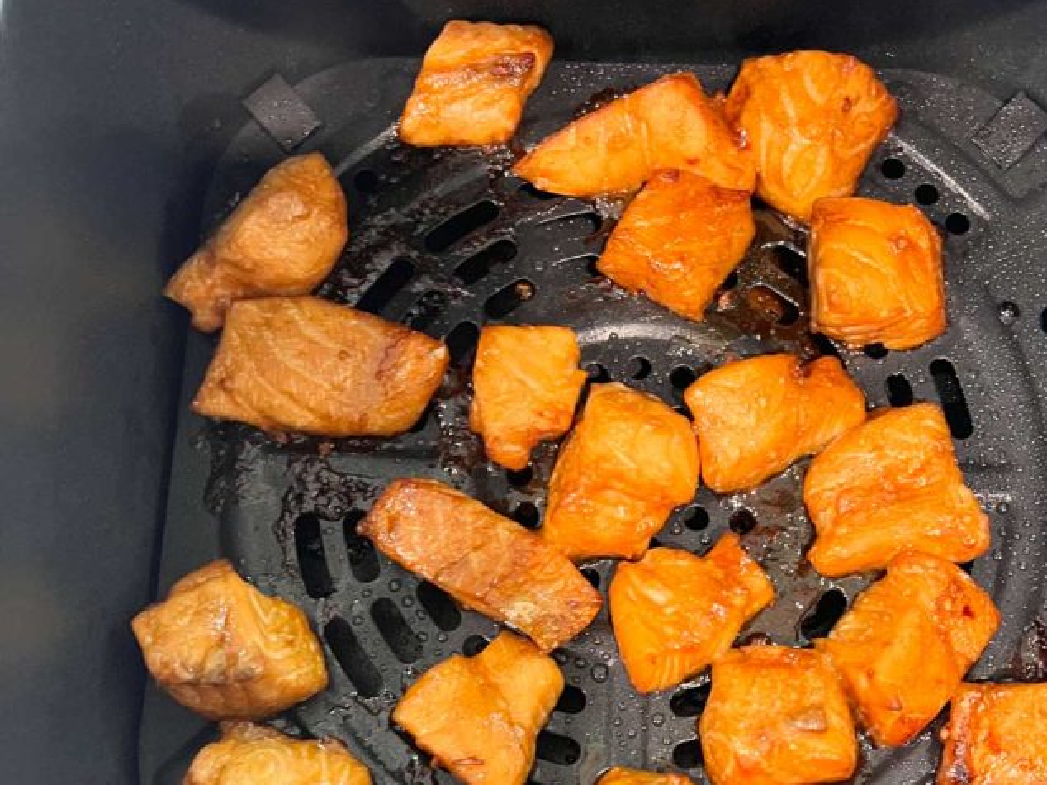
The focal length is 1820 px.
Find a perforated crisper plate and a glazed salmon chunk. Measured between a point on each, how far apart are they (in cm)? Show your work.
Perforated crisper plate: at (542, 270), depth ≈ 40.6 cm
Glazed salmon chunk: at (321, 369), depth ≈ 38.4 cm
Difference in the image plane ≈ 5.2 cm
Depth difference = 40.6 - 38.4 = 2.2 cm
Distance = √(difference in the image plane² + depth difference²) = √(5.2² + 2.2²) = 5.6 cm
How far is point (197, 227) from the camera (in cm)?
40.5
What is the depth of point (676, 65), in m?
0.412
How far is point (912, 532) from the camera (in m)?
0.378
